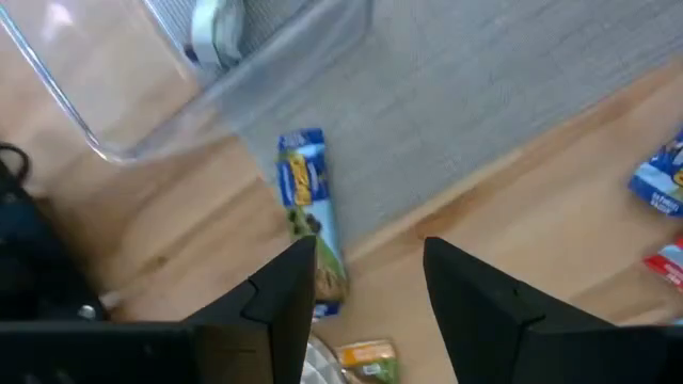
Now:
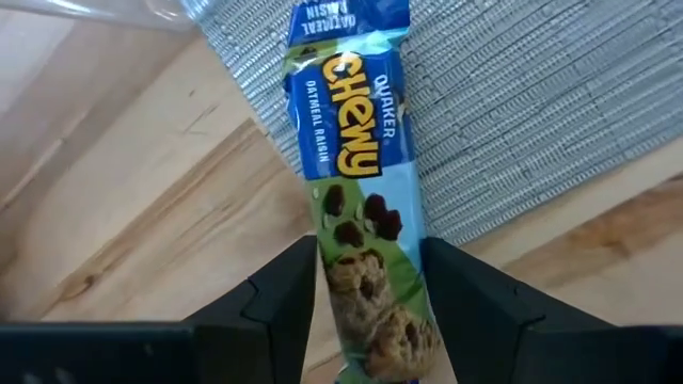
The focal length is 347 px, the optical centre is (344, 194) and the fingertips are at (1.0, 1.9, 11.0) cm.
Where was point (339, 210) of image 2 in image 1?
[295, 220]
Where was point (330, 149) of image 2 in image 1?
[292, 193]
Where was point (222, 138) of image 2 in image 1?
[244, 185]
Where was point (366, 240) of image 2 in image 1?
[306, 233]
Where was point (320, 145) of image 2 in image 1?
[288, 192]
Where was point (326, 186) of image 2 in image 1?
[289, 209]
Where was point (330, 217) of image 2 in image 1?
[292, 223]
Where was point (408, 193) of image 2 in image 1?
[328, 213]
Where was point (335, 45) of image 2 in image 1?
[295, 150]
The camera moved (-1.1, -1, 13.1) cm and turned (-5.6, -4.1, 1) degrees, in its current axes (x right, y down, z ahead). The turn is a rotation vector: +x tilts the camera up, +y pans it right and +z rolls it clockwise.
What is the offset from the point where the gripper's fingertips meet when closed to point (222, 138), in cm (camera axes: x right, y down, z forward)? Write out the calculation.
In image 1: (244, 185)
Lens distortion: small
Without the rotation = (244, 185) rotated by (5.6, 4.1, -1) degrees = (269, 153)
Parallax in x = 269 - 222 = 47 px
Pixels from centre = 269 - 344 = -75 px
Depth = (focal length * move right - pixels from centre * move ahead) / parallax = (347 * (-1.1) - (-75) * 13.1) / 47 = (-381.7 - (-982.5)) / 47 = 600.8 / 47 = 12.8 cm
Right of the camera = (x - centre x) * depth / focal length = (222 - 344) * 12.8 / 347 = -4.5 cm
Down from the camera = (y - centre y) * depth / focal length = (138 - 194) * 12.8 / 347 = -2.1 cm
From the fingertips = (right, down, depth) - fingertips = (-4.5, -2.1, 12.8) - (1.0, 1.9, 11.0) = (-5.5, -4.0, 1.8) cm
Between the fingers? no
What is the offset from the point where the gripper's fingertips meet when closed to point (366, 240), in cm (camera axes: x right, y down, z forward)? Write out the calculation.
In image 1: (306, 233)
Lens distortion: small
Without the rotation = (306, 233) rotated by (5.6, 4.1, -1) degrees = (332, 199)
Parallax in y = 199 - 240 = -41 px
Pixels from centre = 199 - 194 = 5 px
Depth = (focal length * move down - pixels from centre * move ahead) / parallax = (347 * (-1) - 5 * 13.1) / (-41) = (-347 - 65.5) / (-41) = -412.5 / (-41) = 10.1 cm
Right of the camera = (x - centre x) * depth / focal length = (366 - 344) * 10.1 / 347 = 0.6 cm
Down from the camera = (y - centre y) * depth / focal length = (240 - 194) * 10.1 / 347 = 1.3 cm
From the fingertips = (right, down, depth) - fingertips = (0.6, 1.3, 10.1) - (1.0, 1.9, 11.0) = (-0.4, -0.6, -0.9) cm
Between the fingers? yes
